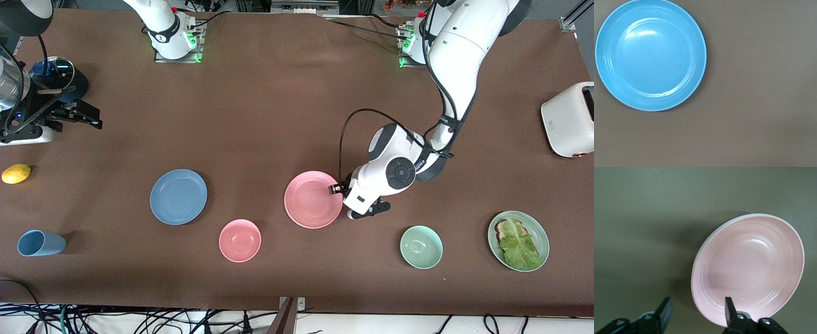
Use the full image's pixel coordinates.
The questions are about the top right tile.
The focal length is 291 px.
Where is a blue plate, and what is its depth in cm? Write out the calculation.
Position in the image: (651, 53)
Edge pixels: (595, 54), (706, 54)
Span in pixels = 706 - 595 = 111 px
True span ≈ 20.1 cm
Depth = focal length × true span / span in pixels = 291 × 20.1 / 111 = 52.7 cm
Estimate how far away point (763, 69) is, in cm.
53.8
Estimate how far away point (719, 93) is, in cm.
54.8
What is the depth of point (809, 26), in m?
0.521
